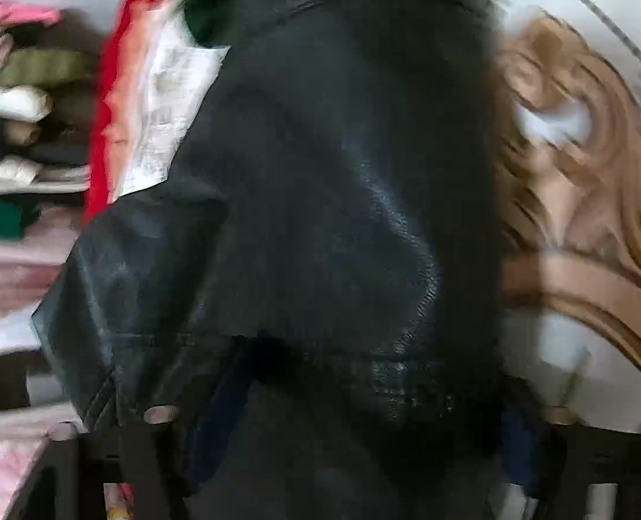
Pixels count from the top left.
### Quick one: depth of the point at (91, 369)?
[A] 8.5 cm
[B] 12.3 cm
[B]

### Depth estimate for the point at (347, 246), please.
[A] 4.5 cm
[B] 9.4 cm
[B]

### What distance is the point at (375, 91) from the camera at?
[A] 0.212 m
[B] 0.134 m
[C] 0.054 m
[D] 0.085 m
[D]

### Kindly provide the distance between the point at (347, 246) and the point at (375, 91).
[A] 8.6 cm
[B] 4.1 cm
[B]

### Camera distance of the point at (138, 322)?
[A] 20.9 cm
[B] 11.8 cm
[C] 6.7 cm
[B]

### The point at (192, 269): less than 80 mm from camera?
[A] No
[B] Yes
[A]

